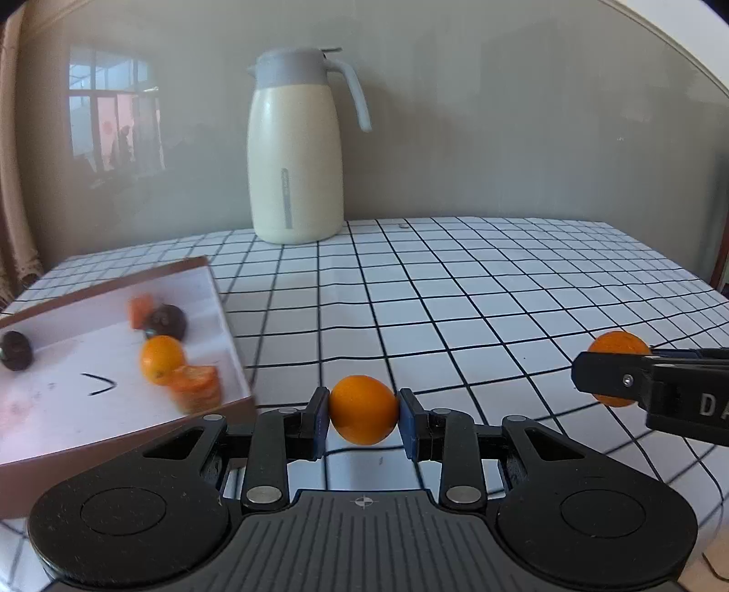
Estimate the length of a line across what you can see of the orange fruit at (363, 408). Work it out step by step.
Physical size ≈ 2.9 cm
Endpoints: (363, 375), (363, 445)
Apparent size = 445 − 375 = 70 px
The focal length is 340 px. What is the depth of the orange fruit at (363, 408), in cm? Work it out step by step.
Depth = focal length × physical size / apparent size = 340 × 2.9 / 70 = 14.1 cm
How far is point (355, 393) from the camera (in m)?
0.134
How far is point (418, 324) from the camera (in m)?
0.280
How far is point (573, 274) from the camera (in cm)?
36.8
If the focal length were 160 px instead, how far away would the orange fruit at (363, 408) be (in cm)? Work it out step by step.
Depth = focal length × physical size / apparent size = 160 × 2.9 / 70 = 6.6 cm
